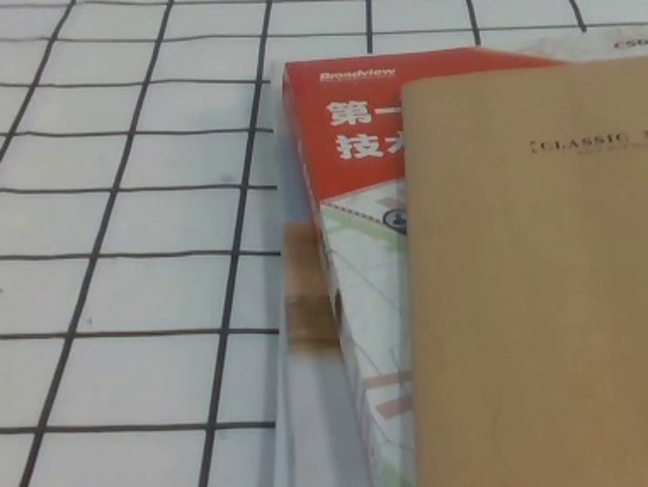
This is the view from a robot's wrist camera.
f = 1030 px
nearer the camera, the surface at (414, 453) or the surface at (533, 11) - The surface at (414, 453)
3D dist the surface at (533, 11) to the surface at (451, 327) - 27 cm
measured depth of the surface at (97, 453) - 29 cm
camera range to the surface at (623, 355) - 25 cm
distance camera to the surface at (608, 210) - 30 cm
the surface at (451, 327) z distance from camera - 27 cm
